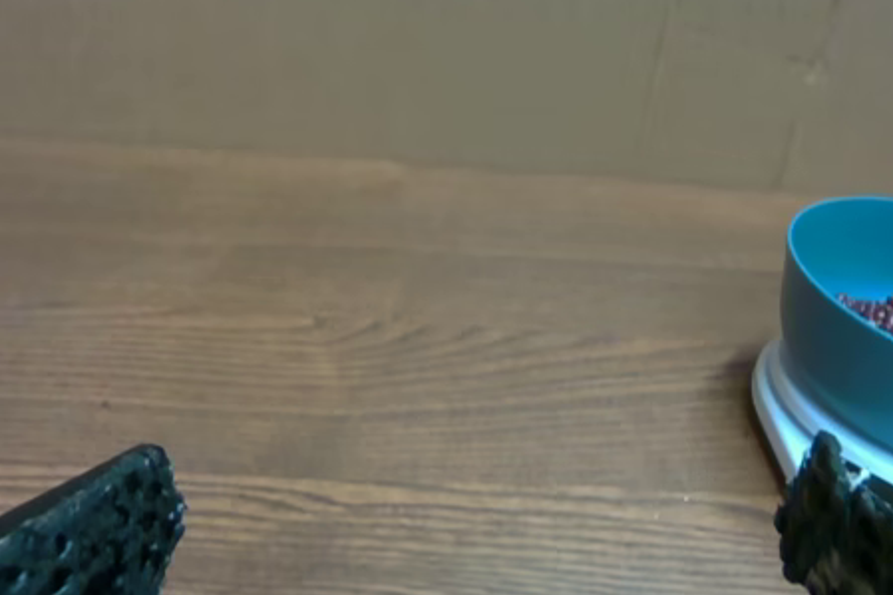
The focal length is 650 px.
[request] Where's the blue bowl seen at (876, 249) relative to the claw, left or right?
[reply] right
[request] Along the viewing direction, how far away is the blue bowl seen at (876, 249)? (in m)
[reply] 0.374
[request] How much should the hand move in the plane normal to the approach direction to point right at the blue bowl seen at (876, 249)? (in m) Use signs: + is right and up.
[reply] [0.222, -0.090]
